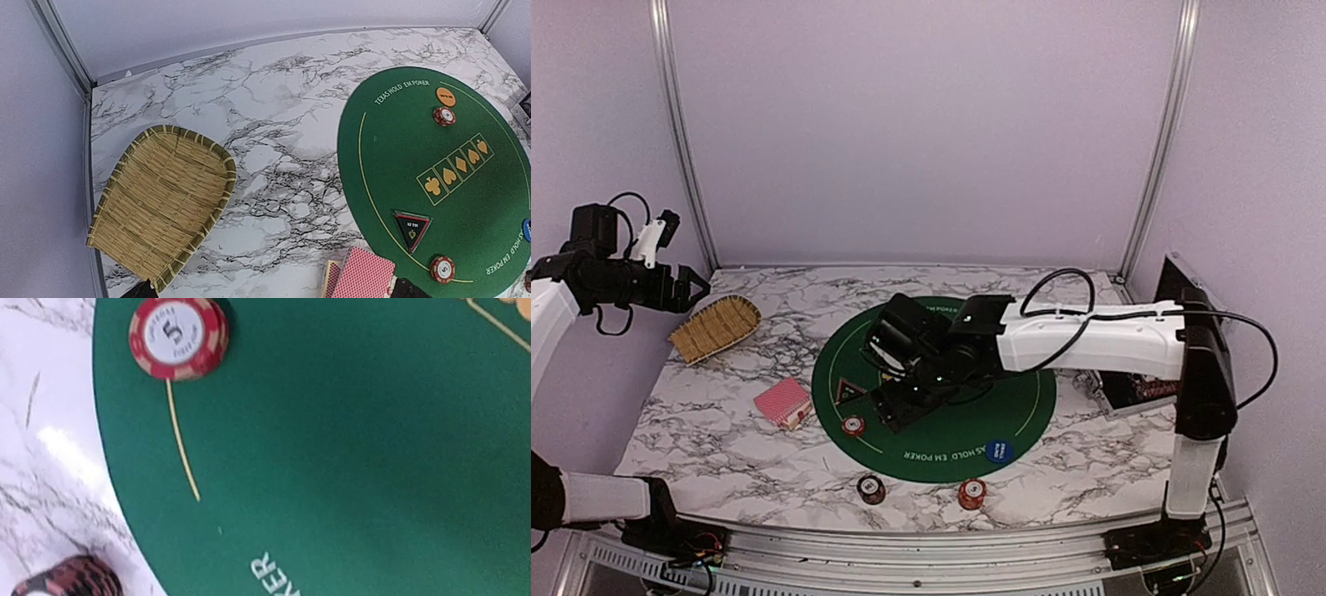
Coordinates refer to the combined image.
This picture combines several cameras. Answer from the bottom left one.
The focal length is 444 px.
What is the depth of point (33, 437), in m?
0.202
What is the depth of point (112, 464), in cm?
19.7
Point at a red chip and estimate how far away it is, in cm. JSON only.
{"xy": [177, 332], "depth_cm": 18.3}
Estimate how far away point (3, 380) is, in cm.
20.3
